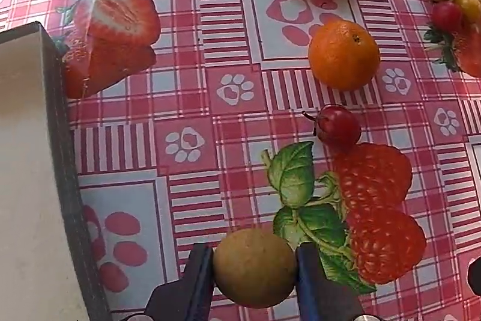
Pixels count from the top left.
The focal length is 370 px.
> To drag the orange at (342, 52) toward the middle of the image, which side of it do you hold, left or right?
left
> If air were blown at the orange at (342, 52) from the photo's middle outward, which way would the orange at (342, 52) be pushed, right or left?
right
